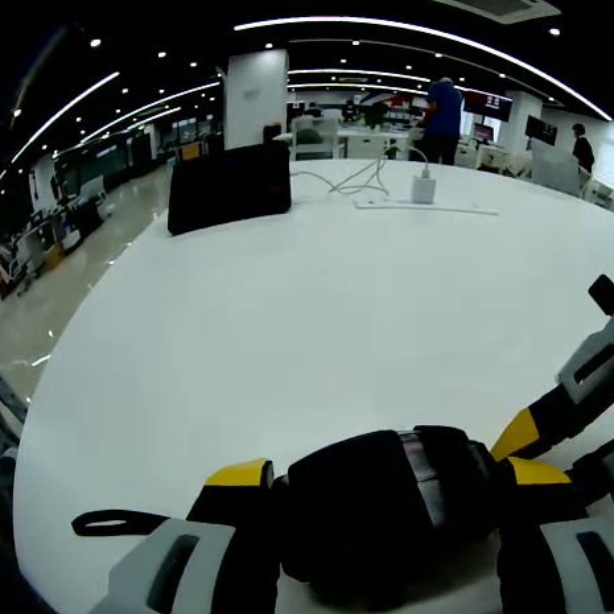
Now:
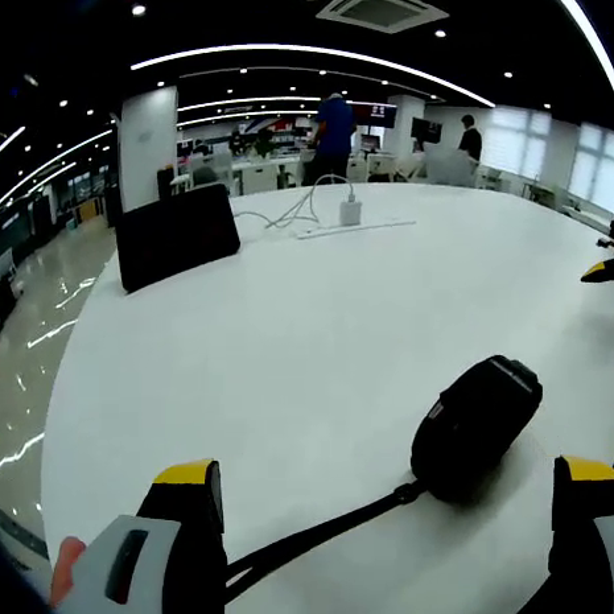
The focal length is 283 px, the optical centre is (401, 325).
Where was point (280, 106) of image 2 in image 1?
[396, 83]
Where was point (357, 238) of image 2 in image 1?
[422, 217]
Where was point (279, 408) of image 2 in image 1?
[227, 383]
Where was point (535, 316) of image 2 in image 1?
hidden
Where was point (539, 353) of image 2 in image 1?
hidden
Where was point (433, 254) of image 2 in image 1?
[502, 252]
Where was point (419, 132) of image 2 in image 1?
[534, 132]
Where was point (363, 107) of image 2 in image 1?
[477, 96]
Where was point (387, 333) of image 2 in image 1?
[390, 332]
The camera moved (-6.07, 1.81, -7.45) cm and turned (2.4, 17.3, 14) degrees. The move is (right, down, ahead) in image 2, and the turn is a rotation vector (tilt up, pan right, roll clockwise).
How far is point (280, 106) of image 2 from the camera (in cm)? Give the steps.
Same point in image 1: (396, 83)
Lens distortion: too large to triangulate
Depth: about 446.0 cm
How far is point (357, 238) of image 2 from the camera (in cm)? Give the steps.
Same point in image 1: (422, 217)
Lens distortion: too large to triangulate
Depth: about 52.8 cm
